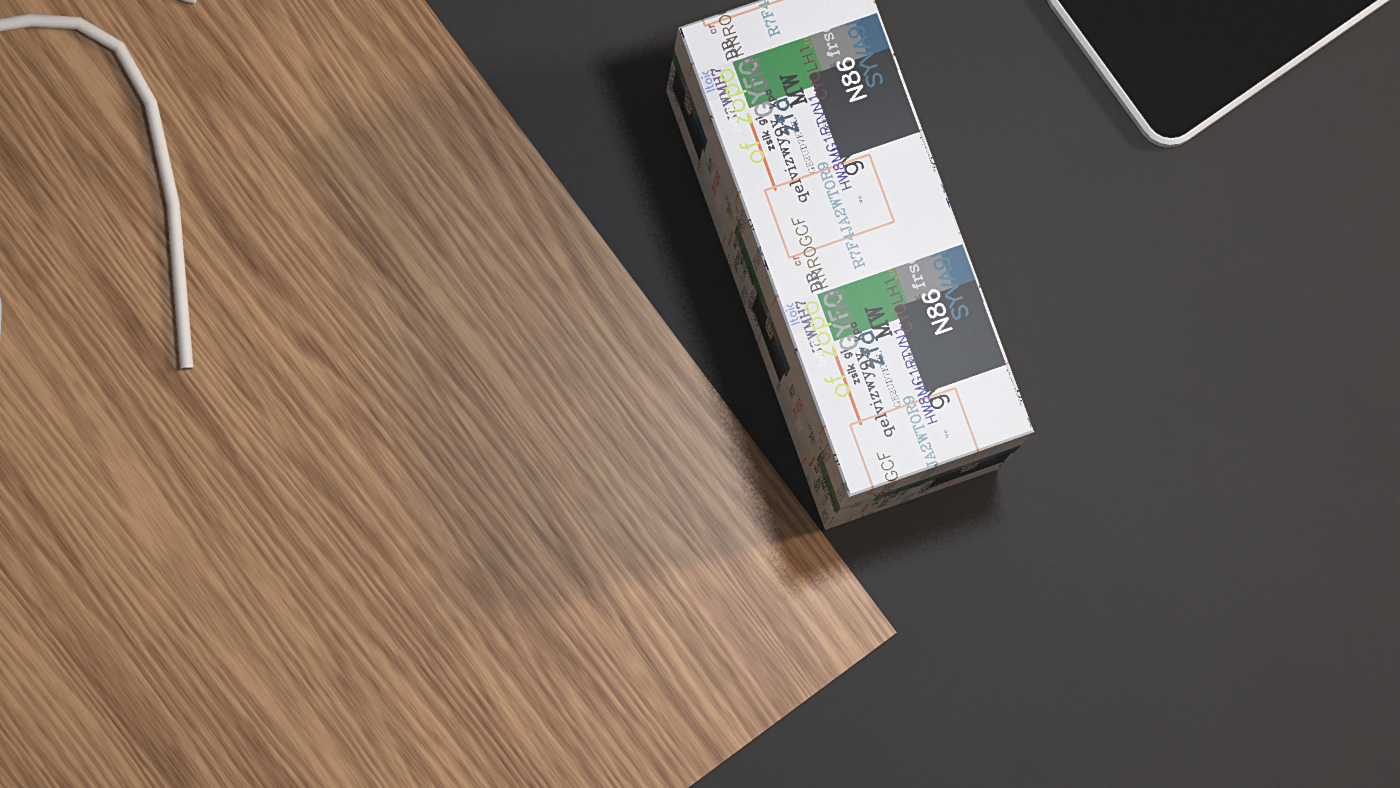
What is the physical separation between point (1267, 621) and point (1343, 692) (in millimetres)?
36

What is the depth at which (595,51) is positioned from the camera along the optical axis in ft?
4.641

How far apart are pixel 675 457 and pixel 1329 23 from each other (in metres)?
0.278

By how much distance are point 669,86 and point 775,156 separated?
0.097 m

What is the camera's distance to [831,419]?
1301mm

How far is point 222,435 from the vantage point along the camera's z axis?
138.7 cm

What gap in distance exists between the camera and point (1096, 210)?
1.415 metres

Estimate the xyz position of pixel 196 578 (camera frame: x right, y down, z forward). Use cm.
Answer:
(-17.2, 6.3, 137.9)

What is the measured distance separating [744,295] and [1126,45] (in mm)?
163

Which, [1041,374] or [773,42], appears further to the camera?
[1041,374]

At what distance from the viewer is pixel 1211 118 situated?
1.414 m

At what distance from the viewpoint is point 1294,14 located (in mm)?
1421

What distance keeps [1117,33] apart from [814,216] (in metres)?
0.167

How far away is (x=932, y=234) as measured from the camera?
4.303 ft

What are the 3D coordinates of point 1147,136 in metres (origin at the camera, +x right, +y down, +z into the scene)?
(0.157, -0.090, 1.416)

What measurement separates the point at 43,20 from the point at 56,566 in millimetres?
190

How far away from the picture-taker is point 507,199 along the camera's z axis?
4.605 feet

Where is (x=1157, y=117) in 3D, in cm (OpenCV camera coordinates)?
(16.0, -9.7, 141.3)

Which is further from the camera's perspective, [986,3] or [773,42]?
[986,3]

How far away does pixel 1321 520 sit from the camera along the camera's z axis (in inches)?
55.25
